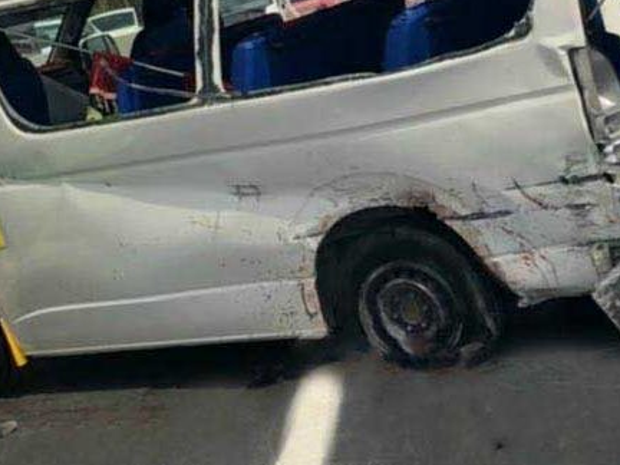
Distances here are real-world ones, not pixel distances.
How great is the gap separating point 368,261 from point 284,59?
897mm

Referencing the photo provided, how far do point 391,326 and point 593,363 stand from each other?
0.83 m

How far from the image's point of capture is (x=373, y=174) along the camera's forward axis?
5.02 m

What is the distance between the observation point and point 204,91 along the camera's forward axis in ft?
17.5

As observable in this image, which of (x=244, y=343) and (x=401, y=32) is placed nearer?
(x=401, y=32)

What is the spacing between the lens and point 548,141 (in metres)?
4.67

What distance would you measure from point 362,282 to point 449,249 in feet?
1.51

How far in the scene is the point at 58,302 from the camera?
19.6 feet

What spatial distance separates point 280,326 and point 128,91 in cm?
119

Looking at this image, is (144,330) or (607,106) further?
(144,330)

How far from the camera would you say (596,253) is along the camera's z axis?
187 inches

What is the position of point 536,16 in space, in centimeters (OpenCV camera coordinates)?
(78, -74, 458)

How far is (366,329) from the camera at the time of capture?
217 inches

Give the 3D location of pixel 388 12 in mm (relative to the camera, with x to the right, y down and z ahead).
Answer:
(358, -1005, 6112)

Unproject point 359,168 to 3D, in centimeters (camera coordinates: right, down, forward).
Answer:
(19, -24, 504)

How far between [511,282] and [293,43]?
141cm

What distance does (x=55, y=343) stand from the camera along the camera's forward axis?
6.11 m

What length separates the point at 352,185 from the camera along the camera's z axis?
5082 mm

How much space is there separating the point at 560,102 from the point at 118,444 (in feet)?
7.46

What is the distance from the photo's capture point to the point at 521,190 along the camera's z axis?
188 inches
